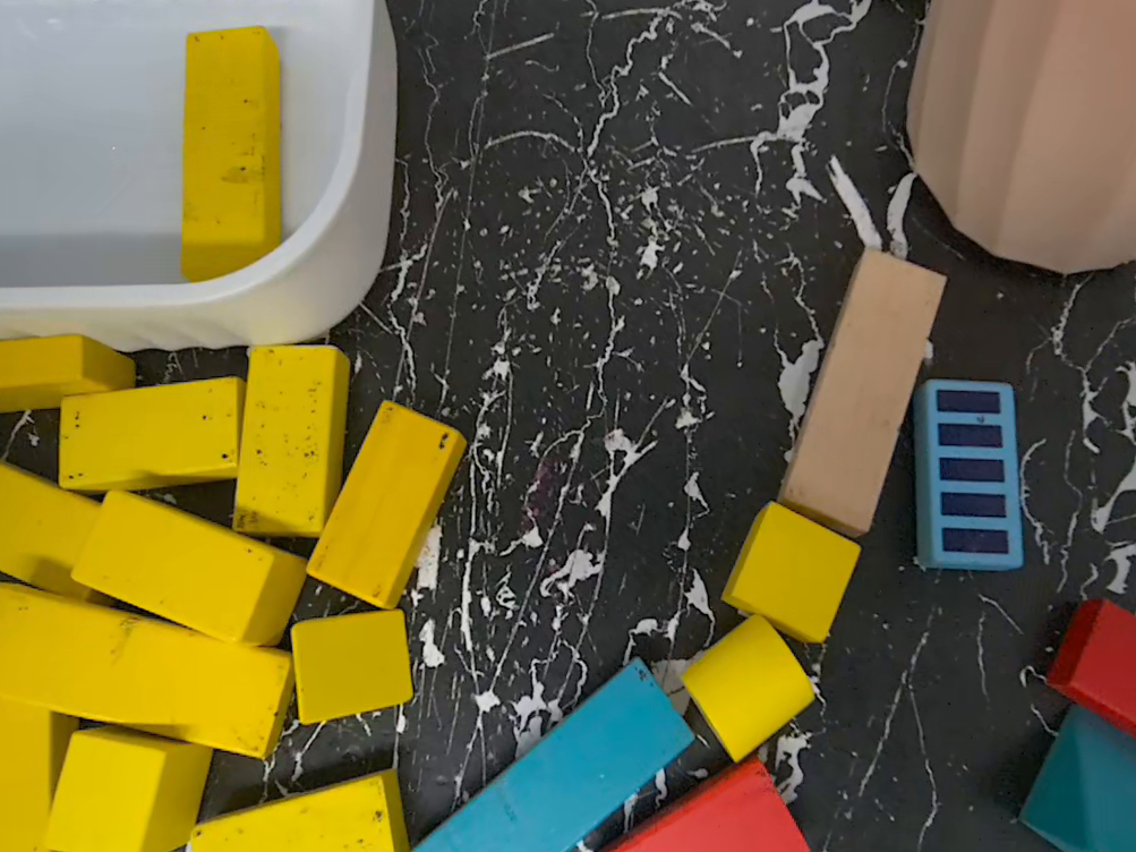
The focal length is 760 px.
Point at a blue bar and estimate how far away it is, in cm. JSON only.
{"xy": [612, 746], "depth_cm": 23.4}
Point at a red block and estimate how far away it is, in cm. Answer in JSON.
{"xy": [709, 849], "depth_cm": 22.8}
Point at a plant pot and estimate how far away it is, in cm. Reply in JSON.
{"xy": [1110, 112], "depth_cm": 19.0}
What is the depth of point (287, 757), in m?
0.251
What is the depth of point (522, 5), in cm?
30.4
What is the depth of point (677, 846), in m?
0.228
